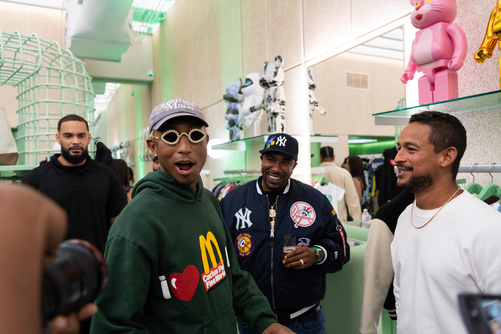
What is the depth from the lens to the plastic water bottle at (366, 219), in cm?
253.5
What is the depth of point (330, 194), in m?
2.777
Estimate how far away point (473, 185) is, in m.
1.529
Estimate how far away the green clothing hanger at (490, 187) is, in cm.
142.5
